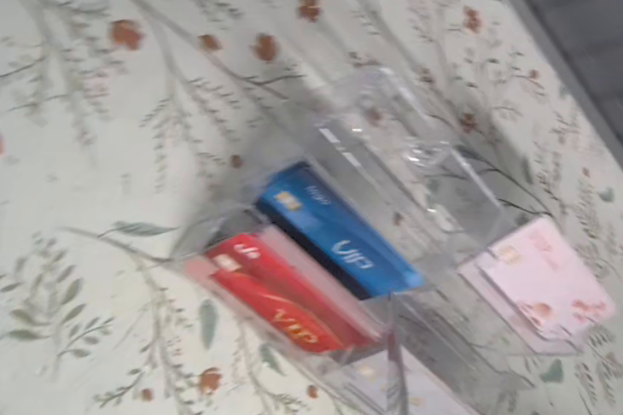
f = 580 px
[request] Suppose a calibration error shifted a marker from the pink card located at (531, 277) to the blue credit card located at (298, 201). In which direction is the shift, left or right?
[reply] left
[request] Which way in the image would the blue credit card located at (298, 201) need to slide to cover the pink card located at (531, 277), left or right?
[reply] right
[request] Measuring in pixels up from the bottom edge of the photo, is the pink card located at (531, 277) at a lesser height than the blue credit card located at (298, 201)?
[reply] yes
